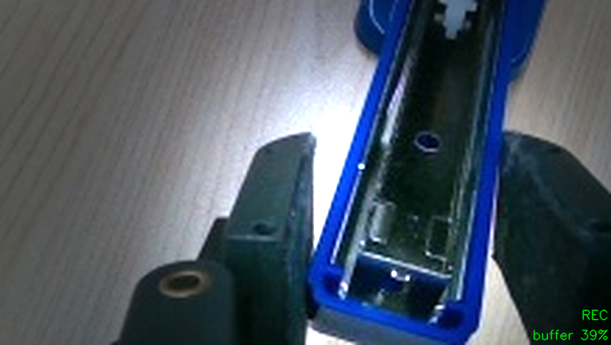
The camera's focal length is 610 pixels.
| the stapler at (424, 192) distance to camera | 0.09 meters |
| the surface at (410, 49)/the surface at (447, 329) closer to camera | the surface at (447, 329) |
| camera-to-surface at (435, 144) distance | 0.09 meters |
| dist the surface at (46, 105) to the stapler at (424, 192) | 0.12 meters |
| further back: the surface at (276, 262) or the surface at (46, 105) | the surface at (46, 105) |
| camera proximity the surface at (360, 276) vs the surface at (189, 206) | the surface at (360, 276) |
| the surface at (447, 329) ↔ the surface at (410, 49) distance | 0.05 meters |
